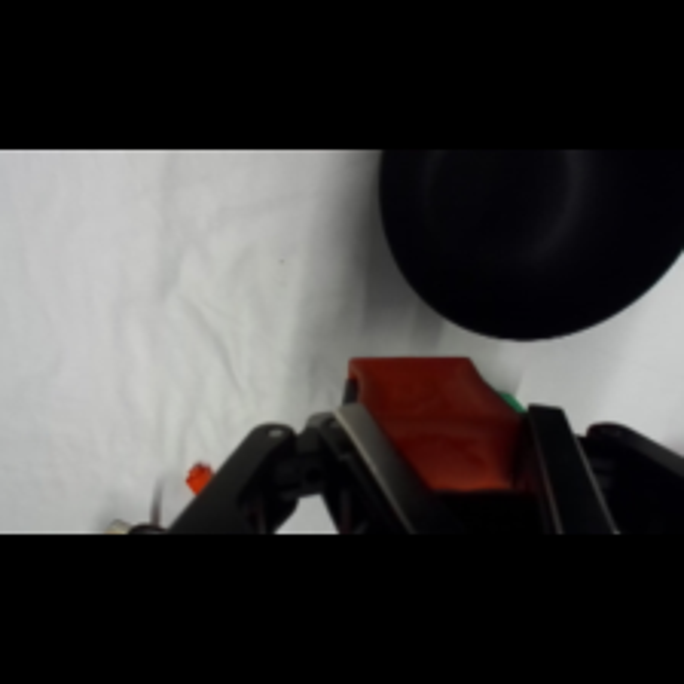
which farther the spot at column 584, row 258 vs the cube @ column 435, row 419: The spot at column 584, row 258.
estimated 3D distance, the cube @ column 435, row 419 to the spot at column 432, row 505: 4.7 cm.
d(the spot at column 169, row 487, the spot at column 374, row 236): 26.8 cm.
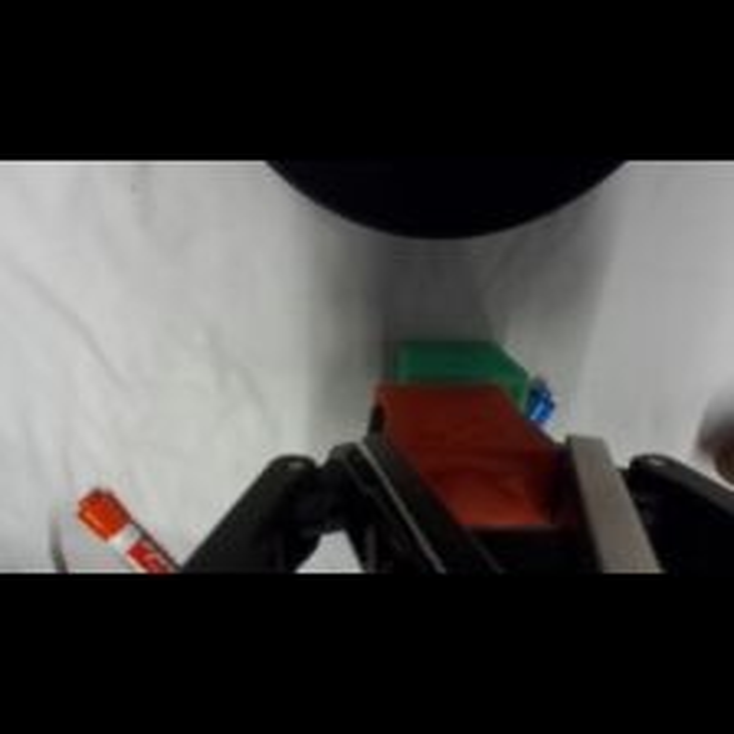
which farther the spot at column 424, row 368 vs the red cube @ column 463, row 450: The spot at column 424, row 368.
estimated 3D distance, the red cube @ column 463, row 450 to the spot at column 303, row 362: 12.4 cm.
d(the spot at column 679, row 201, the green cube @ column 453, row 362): 13.4 cm.
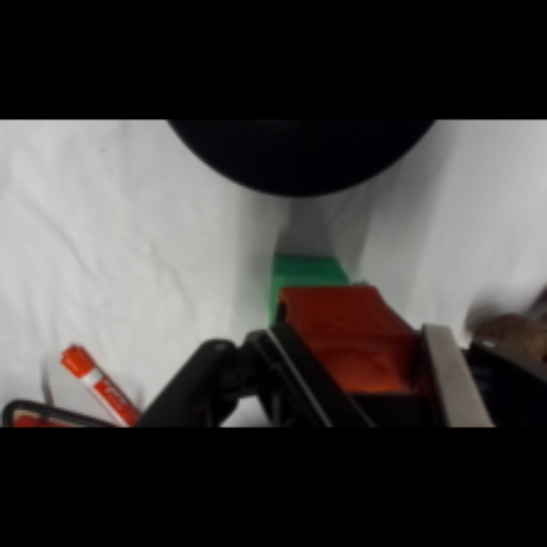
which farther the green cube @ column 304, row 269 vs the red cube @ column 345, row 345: The green cube.
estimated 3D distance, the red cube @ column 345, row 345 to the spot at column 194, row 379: 5.8 cm.
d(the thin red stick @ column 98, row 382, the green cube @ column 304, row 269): 22.8 cm.
